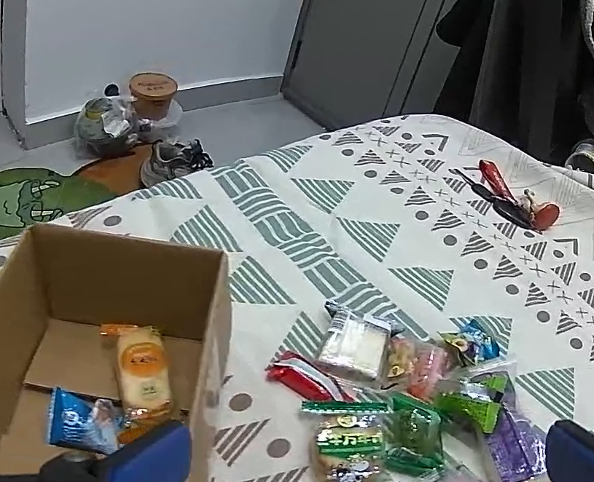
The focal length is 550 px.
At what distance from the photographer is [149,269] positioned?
14.76 inches

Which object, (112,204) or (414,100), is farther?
(414,100)

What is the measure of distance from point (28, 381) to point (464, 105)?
88.2cm

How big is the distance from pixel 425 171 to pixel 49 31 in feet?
3.458

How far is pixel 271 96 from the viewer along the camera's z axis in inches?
73.38

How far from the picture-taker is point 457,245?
589 millimetres

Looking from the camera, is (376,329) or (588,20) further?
(588,20)

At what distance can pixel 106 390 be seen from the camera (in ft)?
1.204

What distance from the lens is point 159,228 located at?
51.6cm

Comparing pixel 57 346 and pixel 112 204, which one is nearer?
pixel 57 346

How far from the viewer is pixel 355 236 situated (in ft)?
1.864

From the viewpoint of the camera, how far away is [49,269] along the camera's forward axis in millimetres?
381

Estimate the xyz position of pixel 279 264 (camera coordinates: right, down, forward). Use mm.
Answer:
(-17, 22, 515)

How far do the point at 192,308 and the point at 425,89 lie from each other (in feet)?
4.058

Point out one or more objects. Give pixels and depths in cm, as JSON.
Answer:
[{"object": "orange snack pack", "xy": [141, 372], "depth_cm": 35.1}, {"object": "open cardboard box", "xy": [12, 319], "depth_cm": 33.9}, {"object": "blue snack pack", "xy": [74, 419], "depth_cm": 31.8}, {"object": "red tag", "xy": [490, 175], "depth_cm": 71.7}]

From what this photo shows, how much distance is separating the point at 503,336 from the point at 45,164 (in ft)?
4.019

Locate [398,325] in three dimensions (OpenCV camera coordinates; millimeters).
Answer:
(87, 72, 458)

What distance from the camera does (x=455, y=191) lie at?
67.5cm
